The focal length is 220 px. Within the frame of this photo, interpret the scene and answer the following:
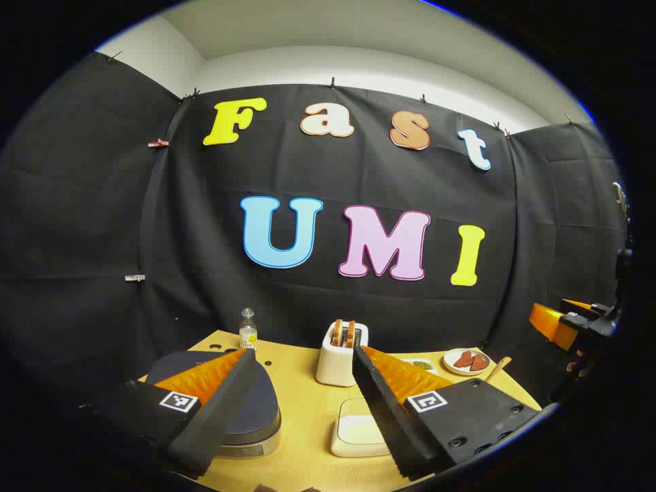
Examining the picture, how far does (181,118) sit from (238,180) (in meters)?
0.648

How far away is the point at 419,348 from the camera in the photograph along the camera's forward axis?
2.385ft

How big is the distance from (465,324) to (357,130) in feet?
3.297

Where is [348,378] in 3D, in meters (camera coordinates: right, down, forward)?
(0.068, 0.427, 0.513)

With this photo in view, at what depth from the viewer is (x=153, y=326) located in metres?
0.716

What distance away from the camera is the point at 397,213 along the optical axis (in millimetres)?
785

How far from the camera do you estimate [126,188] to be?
2.003 ft

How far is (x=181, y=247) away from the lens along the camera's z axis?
0.807 meters

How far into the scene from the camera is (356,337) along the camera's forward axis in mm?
610

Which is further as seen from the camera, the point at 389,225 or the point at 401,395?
the point at 389,225

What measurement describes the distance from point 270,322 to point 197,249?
1.534ft

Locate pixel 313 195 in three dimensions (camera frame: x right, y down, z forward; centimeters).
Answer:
(-5.5, -22.5, 82.8)

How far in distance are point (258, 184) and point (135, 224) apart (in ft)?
2.049

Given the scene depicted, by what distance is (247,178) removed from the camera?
32.82 inches

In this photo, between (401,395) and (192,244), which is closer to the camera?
(401,395)

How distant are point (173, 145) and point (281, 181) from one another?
0.670 meters

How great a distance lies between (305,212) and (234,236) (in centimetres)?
30.9

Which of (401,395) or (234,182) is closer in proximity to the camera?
(401,395)

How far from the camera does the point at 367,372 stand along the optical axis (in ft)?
0.320

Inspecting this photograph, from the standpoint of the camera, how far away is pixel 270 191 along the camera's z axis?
2.727 feet

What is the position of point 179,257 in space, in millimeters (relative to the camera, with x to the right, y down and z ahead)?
(-657, 57, 807)
